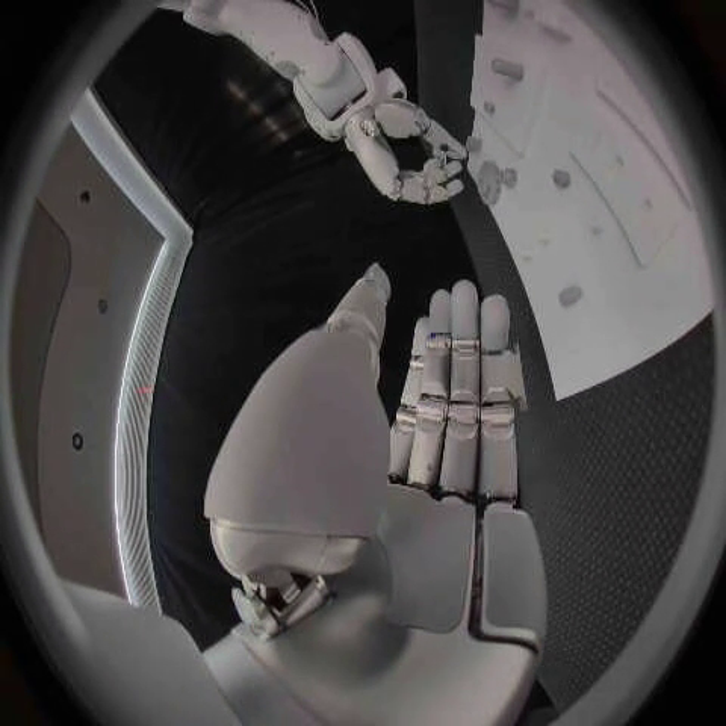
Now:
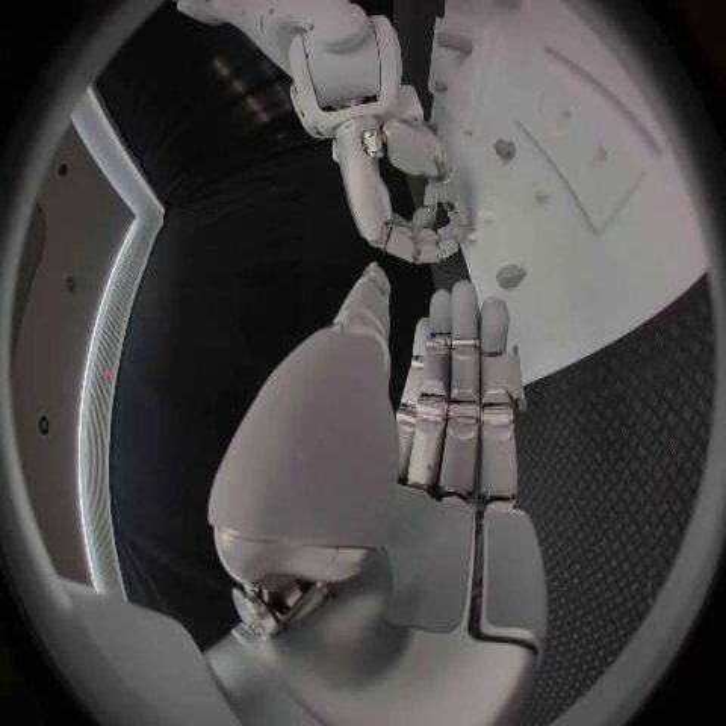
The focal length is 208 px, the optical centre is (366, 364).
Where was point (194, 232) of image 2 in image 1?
[223, 251]
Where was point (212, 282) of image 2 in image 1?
[246, 299]
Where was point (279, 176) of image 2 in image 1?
[305, 192]
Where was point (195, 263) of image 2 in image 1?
[227, 282]
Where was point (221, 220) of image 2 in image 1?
[250, 238]
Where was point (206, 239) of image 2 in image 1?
[236, 258]
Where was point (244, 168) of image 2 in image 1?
[268, 186]
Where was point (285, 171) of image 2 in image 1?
[310, 187]
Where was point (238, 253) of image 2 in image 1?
[270, 270]
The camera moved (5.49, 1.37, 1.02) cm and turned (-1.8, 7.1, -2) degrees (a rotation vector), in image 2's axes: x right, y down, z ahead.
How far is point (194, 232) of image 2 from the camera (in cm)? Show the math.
In image 1: (223, 251)
Lens distortion: too large to triangulate
Estimated depth ≈ 100.5 cm
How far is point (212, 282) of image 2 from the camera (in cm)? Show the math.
In image 1: (246, 299)
Lens distortion: too large to triangulate
Estimated depth ≈ 85.1 cm
